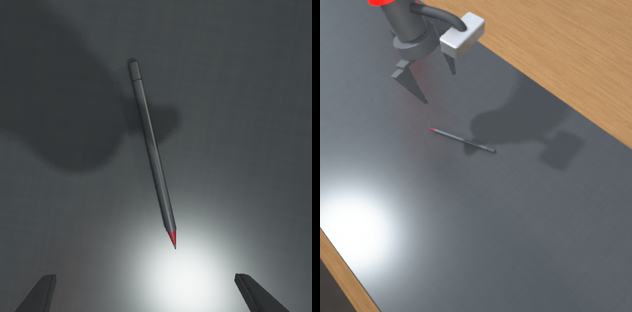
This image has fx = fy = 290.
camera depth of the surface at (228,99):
24cm
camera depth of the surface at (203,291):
24cm
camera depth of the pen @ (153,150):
23cm
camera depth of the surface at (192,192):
24cm
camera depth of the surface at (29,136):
22cm
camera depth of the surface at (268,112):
24cm
